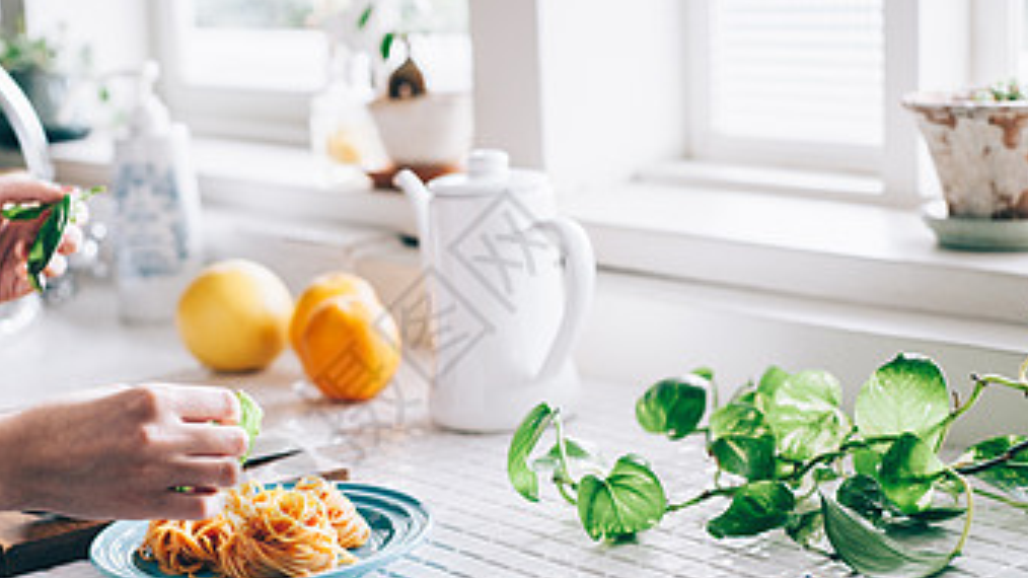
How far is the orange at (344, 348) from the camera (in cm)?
161.3
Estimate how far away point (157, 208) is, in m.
2.01
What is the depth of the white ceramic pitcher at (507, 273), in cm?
149.7
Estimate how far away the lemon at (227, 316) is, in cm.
175.5
